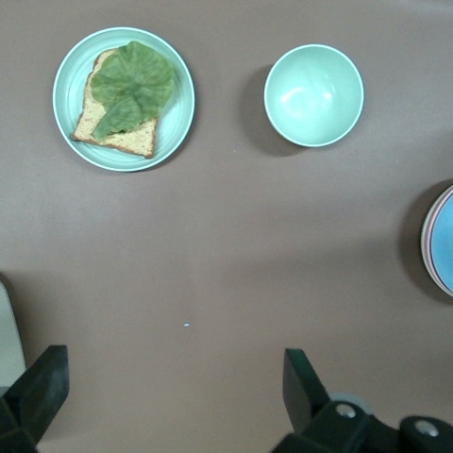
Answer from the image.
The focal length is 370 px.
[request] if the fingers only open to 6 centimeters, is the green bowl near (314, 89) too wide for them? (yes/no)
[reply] Yes.
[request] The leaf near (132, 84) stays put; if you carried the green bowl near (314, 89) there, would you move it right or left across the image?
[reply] Left.
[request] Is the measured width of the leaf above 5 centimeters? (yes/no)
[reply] Yes.
